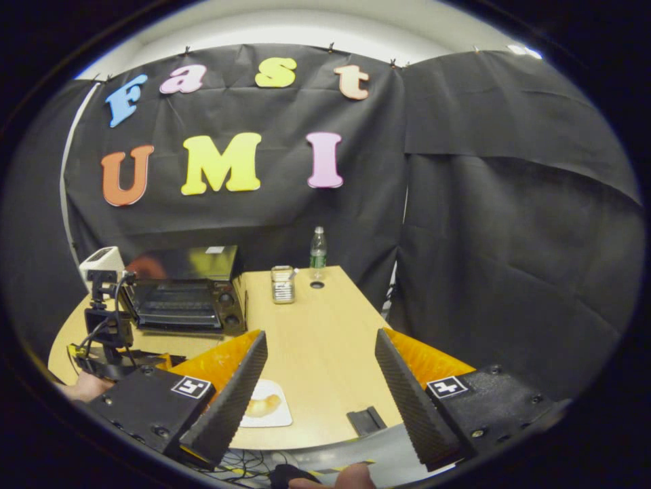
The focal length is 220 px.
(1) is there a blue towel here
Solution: no
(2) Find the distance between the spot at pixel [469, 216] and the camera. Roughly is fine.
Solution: about 76 centimetres
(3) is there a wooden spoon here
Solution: no
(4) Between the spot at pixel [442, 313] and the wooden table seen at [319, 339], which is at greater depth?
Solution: the spot at pixel [442, 313]
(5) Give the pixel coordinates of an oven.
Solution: [183, 295]
